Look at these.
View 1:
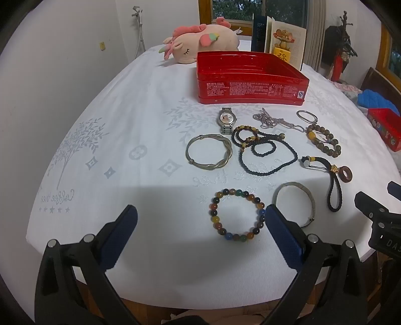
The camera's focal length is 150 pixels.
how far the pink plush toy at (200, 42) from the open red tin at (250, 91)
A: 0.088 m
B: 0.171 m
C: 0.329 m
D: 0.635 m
C: 0.329 m
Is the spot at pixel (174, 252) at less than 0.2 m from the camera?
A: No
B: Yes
B: Yes
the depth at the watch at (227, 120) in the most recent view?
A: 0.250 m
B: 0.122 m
A: 0.250 m
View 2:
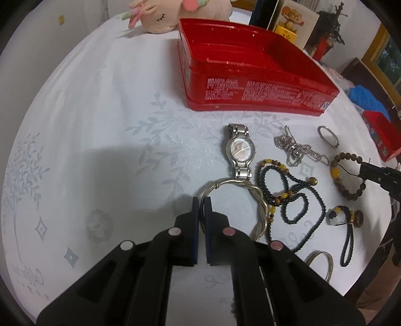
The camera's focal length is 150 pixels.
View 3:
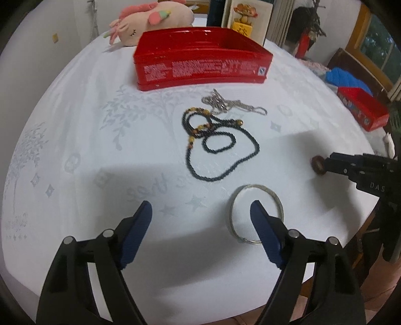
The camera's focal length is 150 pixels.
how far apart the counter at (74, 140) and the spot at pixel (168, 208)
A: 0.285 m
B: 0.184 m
B: 0.184 m
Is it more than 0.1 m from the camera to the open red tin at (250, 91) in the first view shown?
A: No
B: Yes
B: Yes
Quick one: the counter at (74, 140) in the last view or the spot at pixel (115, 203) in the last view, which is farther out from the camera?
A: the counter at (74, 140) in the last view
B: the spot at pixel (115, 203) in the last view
A: the counter at (74, 140) in the last view
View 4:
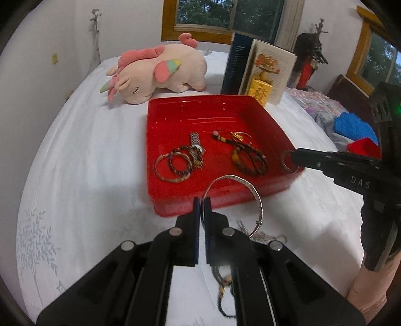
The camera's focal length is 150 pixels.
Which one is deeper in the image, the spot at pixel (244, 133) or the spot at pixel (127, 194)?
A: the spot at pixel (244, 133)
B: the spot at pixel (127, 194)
A: the spot at pixel (244, 133)
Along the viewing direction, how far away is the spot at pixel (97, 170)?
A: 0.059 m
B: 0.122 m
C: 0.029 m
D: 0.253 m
D: 0.253 m
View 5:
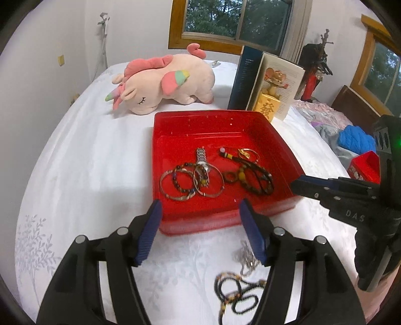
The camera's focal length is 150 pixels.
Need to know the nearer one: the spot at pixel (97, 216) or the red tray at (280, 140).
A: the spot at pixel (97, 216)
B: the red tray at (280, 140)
A: the spot at pixel (97, 216)
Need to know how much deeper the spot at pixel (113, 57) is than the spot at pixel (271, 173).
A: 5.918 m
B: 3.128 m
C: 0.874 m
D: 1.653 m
C: 0.874 m
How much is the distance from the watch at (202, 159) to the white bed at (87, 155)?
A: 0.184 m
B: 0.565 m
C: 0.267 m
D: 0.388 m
C: 0.267 m
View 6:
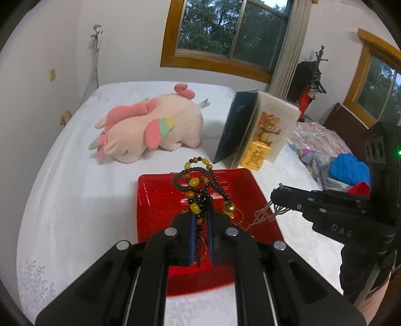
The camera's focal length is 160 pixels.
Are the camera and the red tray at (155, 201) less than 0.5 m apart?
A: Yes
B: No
A: Yes
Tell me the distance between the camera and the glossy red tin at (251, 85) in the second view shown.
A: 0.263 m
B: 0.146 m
B: 0.146 m
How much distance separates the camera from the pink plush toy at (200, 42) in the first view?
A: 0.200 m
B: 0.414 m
B: 0.414 m
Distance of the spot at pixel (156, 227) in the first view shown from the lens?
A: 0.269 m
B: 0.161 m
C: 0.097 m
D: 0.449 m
B: 0.161 m
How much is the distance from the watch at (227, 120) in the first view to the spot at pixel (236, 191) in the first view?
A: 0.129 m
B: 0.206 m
A: 0.129 m
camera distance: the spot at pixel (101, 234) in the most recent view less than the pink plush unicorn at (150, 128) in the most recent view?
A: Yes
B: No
A: Yes
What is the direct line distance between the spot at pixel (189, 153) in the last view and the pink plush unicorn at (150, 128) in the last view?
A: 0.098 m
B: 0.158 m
B: 0.158 m
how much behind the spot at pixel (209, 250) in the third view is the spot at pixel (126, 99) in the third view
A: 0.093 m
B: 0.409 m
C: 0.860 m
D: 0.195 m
A: 0.093 m
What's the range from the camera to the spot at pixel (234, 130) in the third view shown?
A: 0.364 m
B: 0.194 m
B: 0.194 m
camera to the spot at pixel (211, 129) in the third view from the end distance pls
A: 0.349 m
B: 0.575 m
A: 0.349 m
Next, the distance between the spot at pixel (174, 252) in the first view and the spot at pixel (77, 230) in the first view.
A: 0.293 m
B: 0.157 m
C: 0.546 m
B: 0.157 m
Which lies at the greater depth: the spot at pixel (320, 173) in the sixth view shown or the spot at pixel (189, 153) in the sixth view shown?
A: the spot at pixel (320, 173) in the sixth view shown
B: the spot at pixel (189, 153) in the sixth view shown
A: the spot at pixel (320, 173) in the sixth view shown
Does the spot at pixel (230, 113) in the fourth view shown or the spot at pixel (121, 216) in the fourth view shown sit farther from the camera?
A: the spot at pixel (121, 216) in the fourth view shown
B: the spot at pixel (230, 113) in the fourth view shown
B: the spot at pixel (230, 113) in the fourth view shown
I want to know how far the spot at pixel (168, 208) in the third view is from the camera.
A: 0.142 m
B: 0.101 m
A: 0.142 m
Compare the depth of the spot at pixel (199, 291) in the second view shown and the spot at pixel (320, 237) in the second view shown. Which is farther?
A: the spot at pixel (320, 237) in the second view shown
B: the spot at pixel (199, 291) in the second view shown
A: the spot at pixel (320, 237) in the second view shown
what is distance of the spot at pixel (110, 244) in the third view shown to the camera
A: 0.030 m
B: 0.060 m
B: 0.060 m
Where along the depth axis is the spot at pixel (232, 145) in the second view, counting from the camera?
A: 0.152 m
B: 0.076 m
A: 0.152 m
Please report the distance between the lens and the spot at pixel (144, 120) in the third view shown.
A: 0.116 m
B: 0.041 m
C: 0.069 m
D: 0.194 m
D: 0.194 m
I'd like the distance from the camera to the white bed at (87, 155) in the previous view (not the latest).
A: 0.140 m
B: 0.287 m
B: 0.287 m
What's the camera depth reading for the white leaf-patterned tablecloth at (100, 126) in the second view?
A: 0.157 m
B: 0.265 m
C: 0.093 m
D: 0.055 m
A: 0.157 m
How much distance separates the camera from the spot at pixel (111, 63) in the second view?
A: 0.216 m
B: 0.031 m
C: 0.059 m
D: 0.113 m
A: 0.216 m
